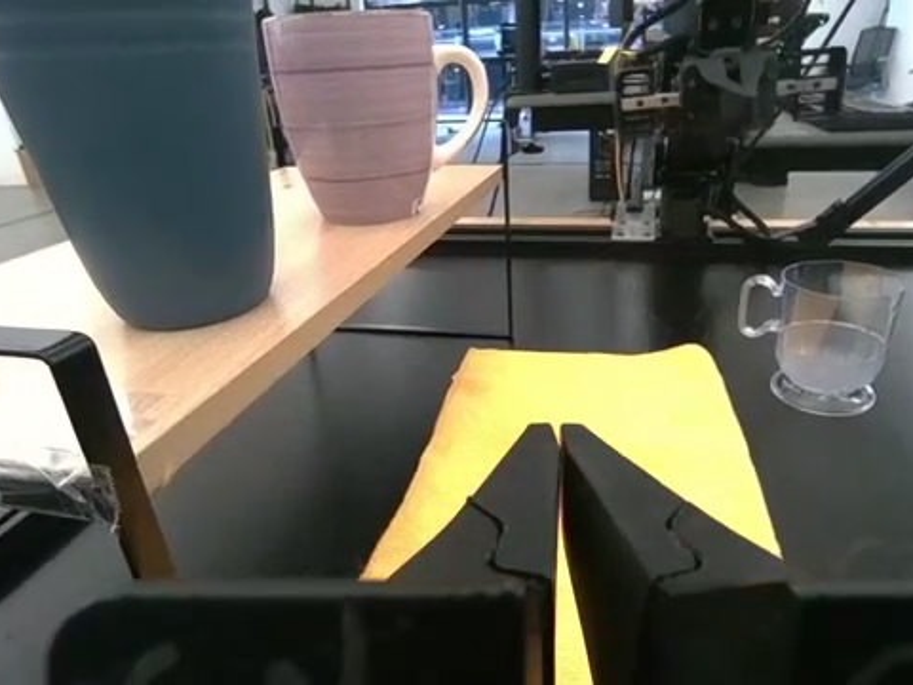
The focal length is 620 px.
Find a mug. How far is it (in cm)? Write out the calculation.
Position in the image: (841, 295)
Opposite edges: (794, 406), (830, 260)
Size in the image = √((830 - 794)² + (406 - 260)²) = 150 px
Actual size ≈ 10.4 cm
Depth = focal length × actual size / size in the image = 620 × 10.4 / 150 = 43.0 cm
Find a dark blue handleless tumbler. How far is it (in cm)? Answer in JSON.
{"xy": [126, 75], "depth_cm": 16.9}
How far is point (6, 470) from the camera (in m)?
0.138
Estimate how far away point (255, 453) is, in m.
0.394
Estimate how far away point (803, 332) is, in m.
0.397
